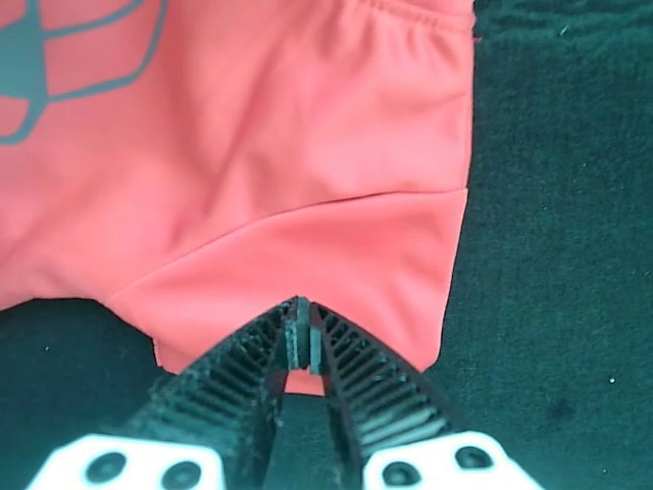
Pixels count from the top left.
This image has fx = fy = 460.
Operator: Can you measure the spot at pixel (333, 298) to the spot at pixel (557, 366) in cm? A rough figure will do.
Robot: 12cm.
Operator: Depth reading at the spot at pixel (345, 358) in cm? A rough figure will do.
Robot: 11cm.
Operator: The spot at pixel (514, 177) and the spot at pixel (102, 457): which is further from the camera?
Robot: The spot at pixel (514, 177).
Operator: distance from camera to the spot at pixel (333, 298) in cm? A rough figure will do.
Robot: 19cm.
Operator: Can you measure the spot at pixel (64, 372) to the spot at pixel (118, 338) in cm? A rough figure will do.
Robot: 3cm.
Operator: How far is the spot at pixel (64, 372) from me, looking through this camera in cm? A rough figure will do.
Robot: 22cm.
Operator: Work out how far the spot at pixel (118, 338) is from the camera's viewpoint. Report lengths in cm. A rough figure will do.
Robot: 21cm.
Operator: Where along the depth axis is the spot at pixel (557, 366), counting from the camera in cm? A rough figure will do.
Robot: 22cm.
